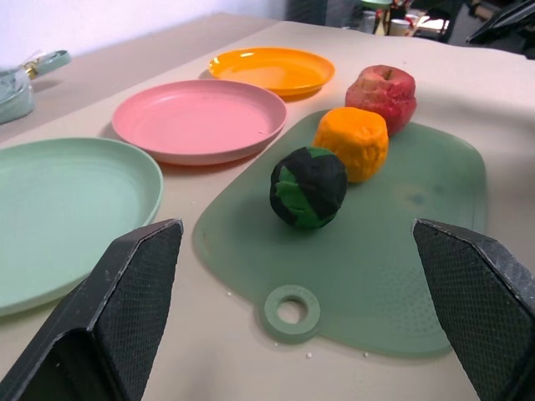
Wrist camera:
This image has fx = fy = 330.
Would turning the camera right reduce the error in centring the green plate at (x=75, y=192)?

no

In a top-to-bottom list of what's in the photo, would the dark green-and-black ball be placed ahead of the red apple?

no

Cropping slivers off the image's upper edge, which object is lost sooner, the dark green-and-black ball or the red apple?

the red apple

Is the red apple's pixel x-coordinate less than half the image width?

no

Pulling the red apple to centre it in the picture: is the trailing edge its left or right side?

right

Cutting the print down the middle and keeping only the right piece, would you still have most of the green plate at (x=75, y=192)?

no

